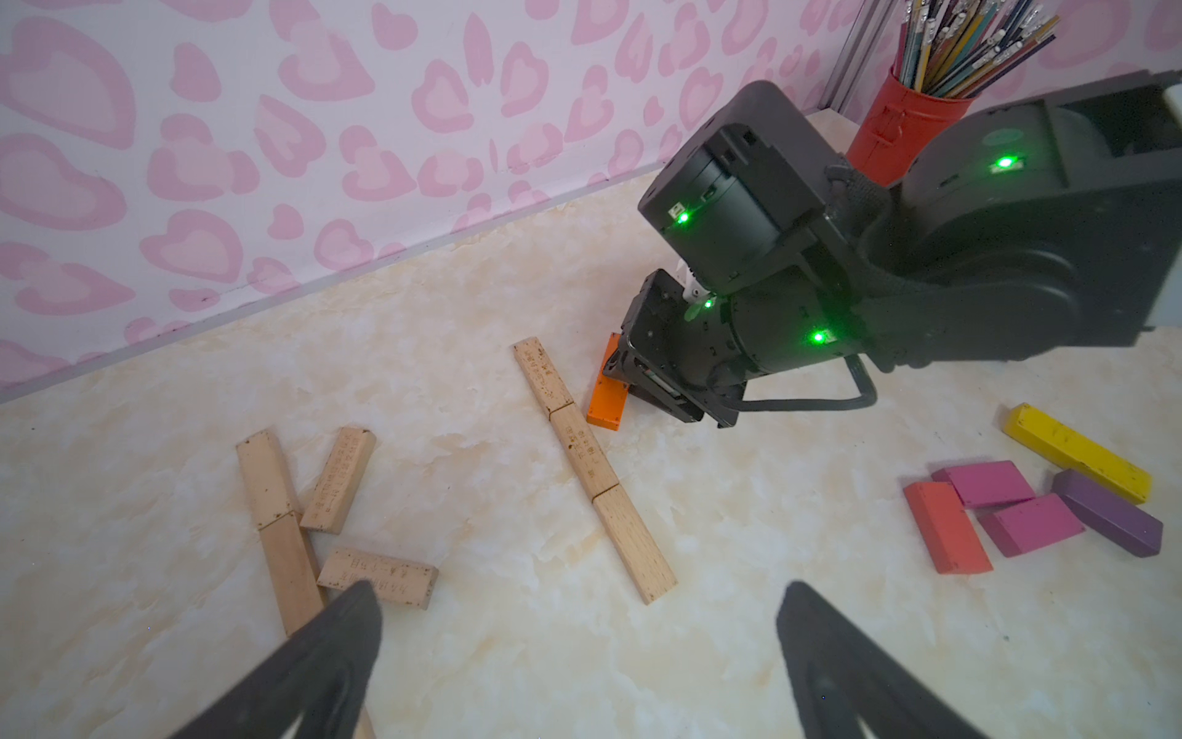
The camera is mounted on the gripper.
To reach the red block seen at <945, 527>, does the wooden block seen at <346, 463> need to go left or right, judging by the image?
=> Right
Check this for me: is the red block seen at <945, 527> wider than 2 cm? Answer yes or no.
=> Yes
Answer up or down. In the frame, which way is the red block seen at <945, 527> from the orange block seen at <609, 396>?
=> Down
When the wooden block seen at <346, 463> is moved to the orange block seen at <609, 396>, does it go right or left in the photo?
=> Right
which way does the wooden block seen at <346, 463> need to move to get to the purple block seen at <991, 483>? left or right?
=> Right
